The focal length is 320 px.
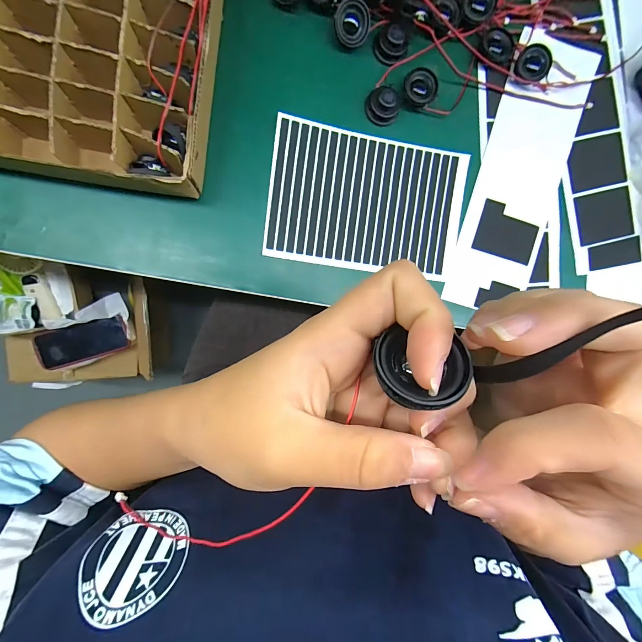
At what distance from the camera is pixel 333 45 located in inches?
11.16

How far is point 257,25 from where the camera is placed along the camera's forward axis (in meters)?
0.275

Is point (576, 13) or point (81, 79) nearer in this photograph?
point (81, 79)

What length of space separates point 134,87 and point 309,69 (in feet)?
0.476

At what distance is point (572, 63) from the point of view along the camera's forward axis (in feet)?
1.014

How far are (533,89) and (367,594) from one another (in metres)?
0.427

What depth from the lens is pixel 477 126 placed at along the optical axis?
12.09 inches

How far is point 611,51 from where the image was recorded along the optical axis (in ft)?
1.032

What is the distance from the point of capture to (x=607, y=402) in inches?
3.98

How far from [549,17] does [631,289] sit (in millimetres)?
320

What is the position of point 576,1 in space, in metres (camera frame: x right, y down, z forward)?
(0.242, -0.303, 0.307)

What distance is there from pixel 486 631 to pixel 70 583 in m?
0.201

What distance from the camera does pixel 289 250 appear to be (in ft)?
0.956

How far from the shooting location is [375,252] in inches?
11.91

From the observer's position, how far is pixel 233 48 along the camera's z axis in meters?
0.277

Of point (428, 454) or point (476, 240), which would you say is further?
point (476, 240)

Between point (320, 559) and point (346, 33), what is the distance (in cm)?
39.2

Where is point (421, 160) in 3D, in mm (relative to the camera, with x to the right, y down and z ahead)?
(93, -150, 302)

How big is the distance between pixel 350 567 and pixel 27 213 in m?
0.356

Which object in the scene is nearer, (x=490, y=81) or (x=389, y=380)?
(x=389, y=380)

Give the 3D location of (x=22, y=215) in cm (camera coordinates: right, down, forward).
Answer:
(-24.6, -8.7, 26.6)

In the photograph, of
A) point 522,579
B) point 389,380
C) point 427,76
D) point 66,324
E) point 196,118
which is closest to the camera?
point 389,380

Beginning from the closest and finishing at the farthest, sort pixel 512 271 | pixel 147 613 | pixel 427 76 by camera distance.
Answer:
pixel 147 613 → pixel 427 76 → pixel 512 271
